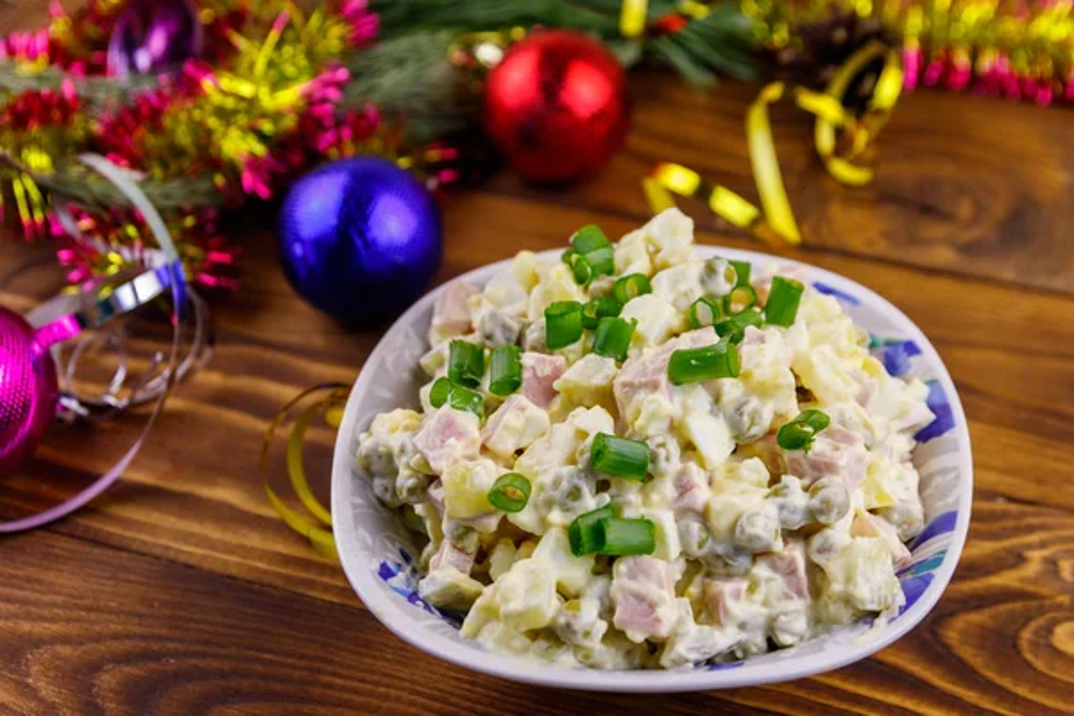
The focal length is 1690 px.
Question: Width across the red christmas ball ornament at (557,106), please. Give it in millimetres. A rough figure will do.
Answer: 55 millimeters.

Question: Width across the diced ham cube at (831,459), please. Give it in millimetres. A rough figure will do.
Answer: 17 millimeters.

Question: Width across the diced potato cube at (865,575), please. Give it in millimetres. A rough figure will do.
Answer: 18 millimeters.

